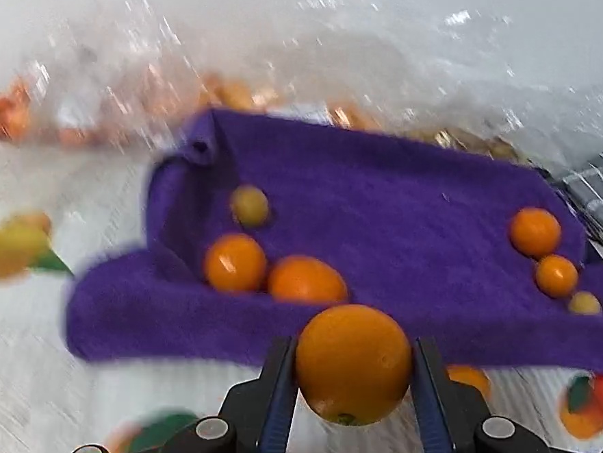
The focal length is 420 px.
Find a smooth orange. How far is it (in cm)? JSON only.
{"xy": [354, 360], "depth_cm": 10.3}
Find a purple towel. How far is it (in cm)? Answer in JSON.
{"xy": [407, 218], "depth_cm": 33.0}
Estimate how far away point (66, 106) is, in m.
0.270
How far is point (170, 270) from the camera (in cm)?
18.7
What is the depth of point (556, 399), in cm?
22.6
